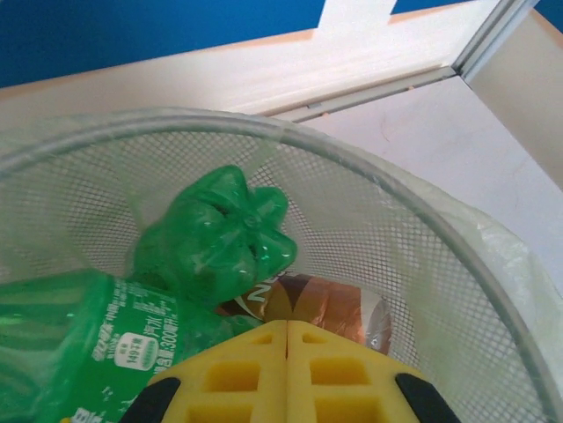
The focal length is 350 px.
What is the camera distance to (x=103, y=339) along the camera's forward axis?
0.111 metres

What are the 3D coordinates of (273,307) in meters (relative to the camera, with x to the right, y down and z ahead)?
(-0.005, 0.056, 0.200)

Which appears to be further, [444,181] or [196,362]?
[444,181]

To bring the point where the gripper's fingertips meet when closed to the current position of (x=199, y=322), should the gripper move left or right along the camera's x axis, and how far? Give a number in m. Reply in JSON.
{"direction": "left", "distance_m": 0.035}

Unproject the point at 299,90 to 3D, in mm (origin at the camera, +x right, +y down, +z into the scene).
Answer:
(27, -189, 542)

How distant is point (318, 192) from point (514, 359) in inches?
4.32

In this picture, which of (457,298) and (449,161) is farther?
(449,161)

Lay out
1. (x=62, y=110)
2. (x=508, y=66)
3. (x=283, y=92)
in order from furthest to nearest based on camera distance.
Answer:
1. (x=508, y=66)
2. (x=283, y=92)
3. (x=62, y=110)

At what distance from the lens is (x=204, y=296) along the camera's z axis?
0.152m

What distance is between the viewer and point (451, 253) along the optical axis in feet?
0.501

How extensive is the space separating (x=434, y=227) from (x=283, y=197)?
71 mm

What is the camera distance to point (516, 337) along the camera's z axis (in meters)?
0.137

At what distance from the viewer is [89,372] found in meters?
0.108

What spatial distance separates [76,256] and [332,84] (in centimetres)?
49.0

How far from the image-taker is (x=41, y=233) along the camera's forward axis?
0.519 feet

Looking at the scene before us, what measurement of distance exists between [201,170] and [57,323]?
9.1 cm

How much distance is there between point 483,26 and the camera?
633 mm

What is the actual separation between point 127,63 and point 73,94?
67 mm

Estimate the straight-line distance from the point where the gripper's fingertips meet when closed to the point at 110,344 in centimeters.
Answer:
6.1

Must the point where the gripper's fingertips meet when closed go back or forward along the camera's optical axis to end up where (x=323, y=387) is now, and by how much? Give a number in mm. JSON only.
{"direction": "back", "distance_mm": 33}

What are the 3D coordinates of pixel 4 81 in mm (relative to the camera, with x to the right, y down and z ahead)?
(-257, -120, 318)

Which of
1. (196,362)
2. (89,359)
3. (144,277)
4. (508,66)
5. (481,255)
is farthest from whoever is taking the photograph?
(508,66)

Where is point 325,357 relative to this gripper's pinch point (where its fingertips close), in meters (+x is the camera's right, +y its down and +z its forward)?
(0.008, -0.005, -0.022)

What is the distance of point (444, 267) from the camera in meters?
0.157

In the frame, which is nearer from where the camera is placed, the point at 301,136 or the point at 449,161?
the point at 301,136

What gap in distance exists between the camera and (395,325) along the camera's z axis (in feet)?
0.636

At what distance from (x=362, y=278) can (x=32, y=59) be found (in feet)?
1.135
